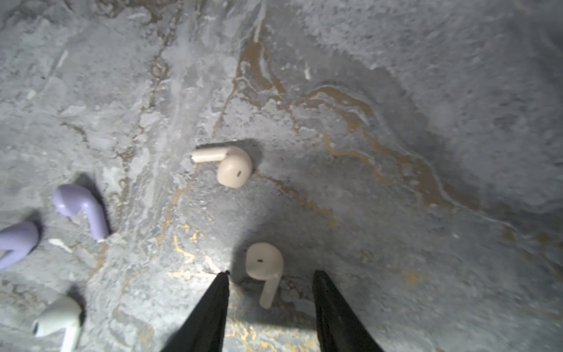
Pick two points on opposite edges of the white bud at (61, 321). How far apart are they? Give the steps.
True size ≈ 2.4 cm
Opposite edges: (43, 311), (80, 333)
Size in the image = √((80 - 43)² + (333 - 311)²) = 43 px
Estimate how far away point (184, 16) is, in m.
0.099
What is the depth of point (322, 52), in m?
0.095
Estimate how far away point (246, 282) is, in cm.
10.3
